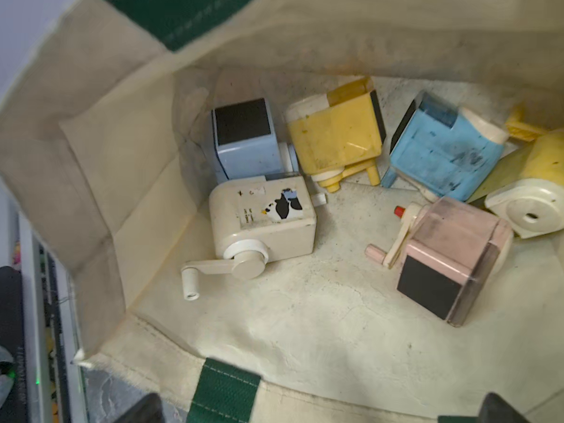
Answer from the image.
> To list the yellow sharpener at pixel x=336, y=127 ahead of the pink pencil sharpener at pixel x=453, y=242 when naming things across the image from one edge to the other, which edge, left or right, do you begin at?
left
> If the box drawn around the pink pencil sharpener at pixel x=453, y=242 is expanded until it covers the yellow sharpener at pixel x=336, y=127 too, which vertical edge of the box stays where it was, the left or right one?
right
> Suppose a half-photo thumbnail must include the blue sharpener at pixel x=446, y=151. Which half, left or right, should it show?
right
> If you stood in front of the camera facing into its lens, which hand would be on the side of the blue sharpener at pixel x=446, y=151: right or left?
left
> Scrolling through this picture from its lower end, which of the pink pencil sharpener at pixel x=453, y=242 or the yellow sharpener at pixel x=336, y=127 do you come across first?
the pink pencil sharpener
